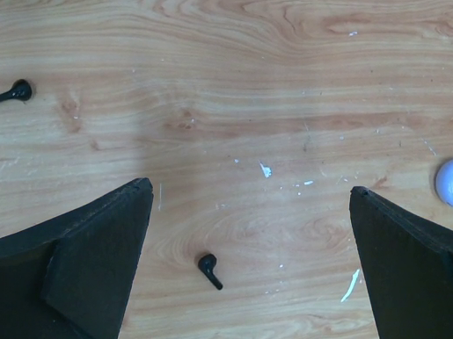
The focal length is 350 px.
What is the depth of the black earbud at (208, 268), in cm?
29.2
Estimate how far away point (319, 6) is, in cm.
32.6
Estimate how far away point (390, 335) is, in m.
0.10
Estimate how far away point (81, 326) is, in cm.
9.2
